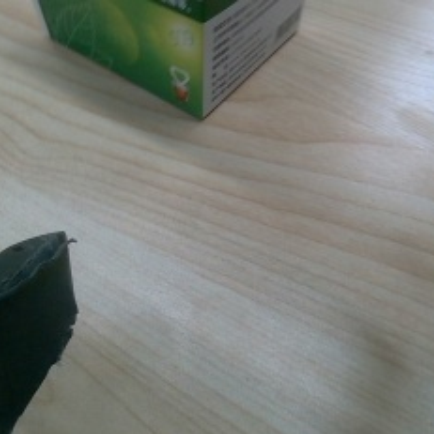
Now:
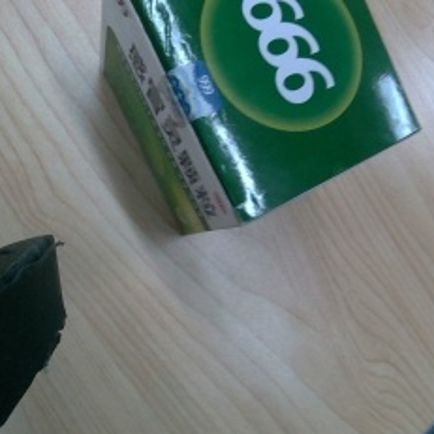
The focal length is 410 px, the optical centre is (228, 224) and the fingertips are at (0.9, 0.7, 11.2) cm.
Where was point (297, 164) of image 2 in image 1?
out of view
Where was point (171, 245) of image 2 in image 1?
[193, 133]
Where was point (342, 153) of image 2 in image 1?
out of view
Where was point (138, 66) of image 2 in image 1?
out of view
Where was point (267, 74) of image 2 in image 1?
out of view
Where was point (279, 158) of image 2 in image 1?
out of view
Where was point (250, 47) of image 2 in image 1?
out of view
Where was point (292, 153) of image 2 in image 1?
out of view
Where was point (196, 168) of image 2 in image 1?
out of view
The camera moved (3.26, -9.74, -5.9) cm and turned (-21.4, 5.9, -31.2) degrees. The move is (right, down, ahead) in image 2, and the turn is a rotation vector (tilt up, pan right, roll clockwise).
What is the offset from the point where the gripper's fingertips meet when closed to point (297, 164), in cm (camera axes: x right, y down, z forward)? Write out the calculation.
Match in image 1: out of view, so can't triangulate
Estimated depth ≈ 12.0 cm
Right of the camera = (x - centre x) × depth / focal length = (297 - 228) × 12.0 / 410 = 2.0 cm
Down from the camera = (y - centre y) × depth / focal length = (164 - 224) × 12.0 / 410 = -1.8 cm
From the fingertips = (right, down, depth) - fingertips = (2.0, -1.8, 12.0) - (0.9, 0.7, 11.2) = (1.1, -2.5, 0.8) cm
Between the fingers? no
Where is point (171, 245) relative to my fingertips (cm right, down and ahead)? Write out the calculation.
Match in image 1: (193, 133)
Lens distortion: small
Without the rotation = (193, 133) rotated by (21.4, -5.9, 31.2) degrees = (250, -64)
Parallax in y = -64 - 245 = -309 px
Pixels from centre = -64 - 224 = -288 px
Depth = (focal length × move down - pixels from centre × move ahead) / parallax = (410 × (-9.74) - (-288) × (-5.9)) / (-309) = (-3993.4 - 1699.2) / (-309) = -5692.6 / (-309) = 18.4 cm
Right of the camera = (x - centre x) × depth / focal length = (171 - 228) × 18.4 / 410 = -2.6 cm
Down from the camera = (y - centre y) × depth / focal length = (245 - 224) × 18.4 / 410 = 0.9 cm
From the fingertips = (right, down, depth) - fingertips = (-2.6, 0.9, 18.4) - (0.9, 0.7, 11.2) = (-3.5, 0.2, 7.2) cm
Between the fingers? no
